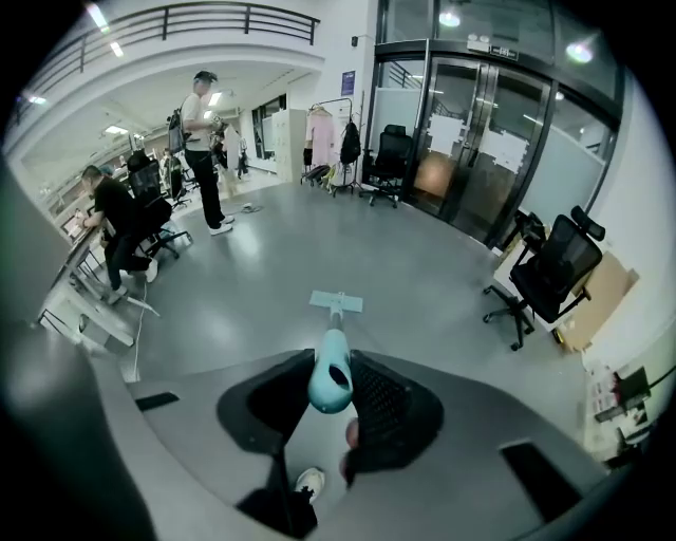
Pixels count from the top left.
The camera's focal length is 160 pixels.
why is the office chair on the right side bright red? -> it isn't red, it's black
Distance of the teal handle seen at (330, 386) from the lens? A rough figure will do. -> around 3 inches
How far is the surface at (408, 205) from me, looking through this camera? A rough figure will do. -> around 100 inches
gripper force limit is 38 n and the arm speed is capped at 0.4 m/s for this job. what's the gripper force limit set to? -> 38 n
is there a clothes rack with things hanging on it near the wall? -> yes, there's a rack with clothes hanging on it by the wall.
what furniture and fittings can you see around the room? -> office chairs, desk, clothes rack, glass doors, upper railing
